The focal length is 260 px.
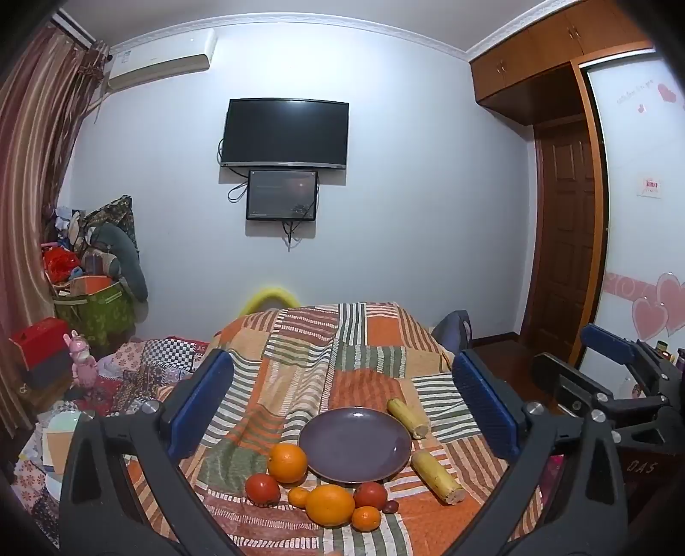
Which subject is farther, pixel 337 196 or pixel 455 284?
pixel 455 284

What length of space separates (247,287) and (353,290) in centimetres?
66.1

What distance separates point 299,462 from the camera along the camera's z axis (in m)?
0.31

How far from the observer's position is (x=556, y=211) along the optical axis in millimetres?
1591

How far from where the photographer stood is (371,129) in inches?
58.34

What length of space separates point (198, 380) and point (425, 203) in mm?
1762

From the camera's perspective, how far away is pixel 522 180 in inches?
71.15

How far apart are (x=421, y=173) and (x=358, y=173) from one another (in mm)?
437

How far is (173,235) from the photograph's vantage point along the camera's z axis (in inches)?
53.51

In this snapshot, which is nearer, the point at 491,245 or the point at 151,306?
the point at 151,306

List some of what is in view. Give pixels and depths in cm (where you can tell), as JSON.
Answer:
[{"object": "empty purple plate", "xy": [355, 445], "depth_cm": 38.9}, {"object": "wall TV", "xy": [284, 133], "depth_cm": 132.0}, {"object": "wooden door", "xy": [565, 240], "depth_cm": 152.0}, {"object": "striped patchwork blanket", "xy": [300, 364], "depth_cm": 66.8}, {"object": "small dark fruit", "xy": [391, 507]}]

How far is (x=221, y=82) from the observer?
1.21 m

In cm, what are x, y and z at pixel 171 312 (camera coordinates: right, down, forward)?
(-112.0, 23.8, 144.1)

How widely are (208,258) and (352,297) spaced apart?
93.4 cm

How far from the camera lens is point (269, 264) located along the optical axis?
1.53 metres

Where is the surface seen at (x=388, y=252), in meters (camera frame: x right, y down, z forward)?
(0.285, -0.153, 1.667)

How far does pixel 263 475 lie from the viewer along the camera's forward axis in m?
0.28

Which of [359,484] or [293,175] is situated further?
[293,175]
